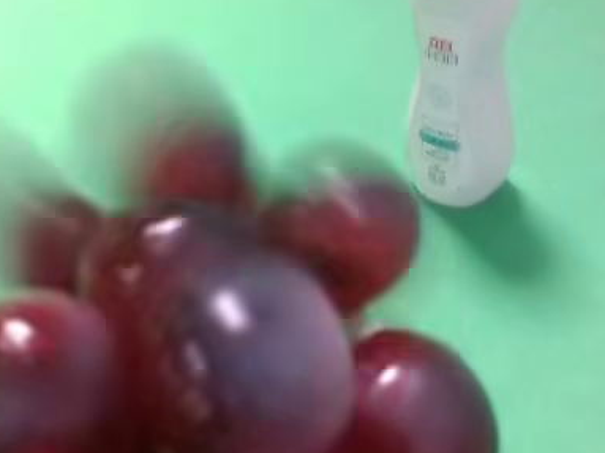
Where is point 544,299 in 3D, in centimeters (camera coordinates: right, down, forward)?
(10.0, 3.0, 40.5)

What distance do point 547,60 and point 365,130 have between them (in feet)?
0.354

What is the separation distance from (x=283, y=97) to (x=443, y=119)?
142 millimetres

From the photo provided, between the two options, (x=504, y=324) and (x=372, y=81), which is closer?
(x=504, y=324)

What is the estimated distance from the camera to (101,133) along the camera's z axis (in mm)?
494

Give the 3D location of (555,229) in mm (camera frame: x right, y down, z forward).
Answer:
(111, 1, 432)

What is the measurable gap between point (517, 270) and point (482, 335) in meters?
0.039

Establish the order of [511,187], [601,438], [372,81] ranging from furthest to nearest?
1. [372,81]
2. [511,187]
3. [601,438]

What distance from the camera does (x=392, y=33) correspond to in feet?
1.767

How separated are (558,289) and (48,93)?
0.288 m

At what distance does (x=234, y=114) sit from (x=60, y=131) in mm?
92

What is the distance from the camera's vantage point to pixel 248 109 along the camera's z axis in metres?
0.502

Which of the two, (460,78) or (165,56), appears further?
(165,56)

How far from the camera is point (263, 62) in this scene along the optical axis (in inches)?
20.80

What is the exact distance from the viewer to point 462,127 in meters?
0.386

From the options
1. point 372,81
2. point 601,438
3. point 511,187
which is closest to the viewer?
point 601,438

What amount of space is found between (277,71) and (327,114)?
0.152 ft

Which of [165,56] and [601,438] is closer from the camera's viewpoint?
[601,438]

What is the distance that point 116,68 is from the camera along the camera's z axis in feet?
1.754

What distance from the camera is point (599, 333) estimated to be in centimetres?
39.1

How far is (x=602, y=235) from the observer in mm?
428

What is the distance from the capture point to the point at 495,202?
445mm

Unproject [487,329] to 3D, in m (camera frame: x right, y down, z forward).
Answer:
(0.075, 0.042, 0.395)
